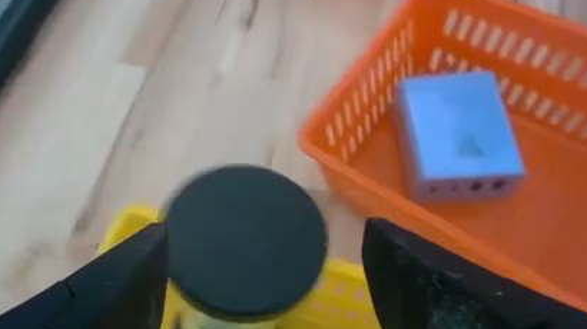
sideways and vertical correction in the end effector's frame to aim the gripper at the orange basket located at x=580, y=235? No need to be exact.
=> right by 15 centimetres; down by 5 centimetres
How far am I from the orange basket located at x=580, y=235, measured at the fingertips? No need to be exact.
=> approx. 18 centimetres
